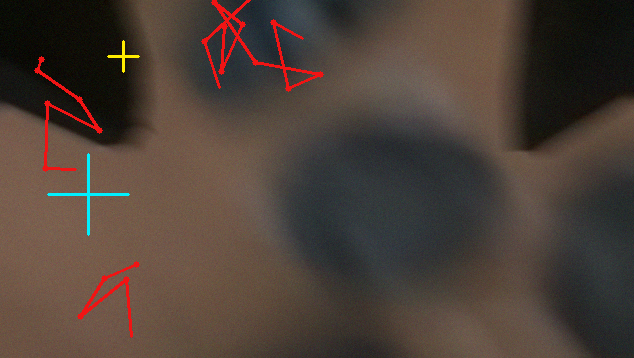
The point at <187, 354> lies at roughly 33 centimetres from the camera.
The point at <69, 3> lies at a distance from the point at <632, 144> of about 28 centimetres.
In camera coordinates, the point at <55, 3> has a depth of 9 centimetres.
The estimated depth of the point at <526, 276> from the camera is 33 centimetres.
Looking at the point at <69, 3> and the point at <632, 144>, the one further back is the point at <632, 144>.
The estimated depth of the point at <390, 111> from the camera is 31 centimetres.
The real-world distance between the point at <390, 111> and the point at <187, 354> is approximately 13 centimetres.
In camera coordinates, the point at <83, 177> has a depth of 31 centimetres.
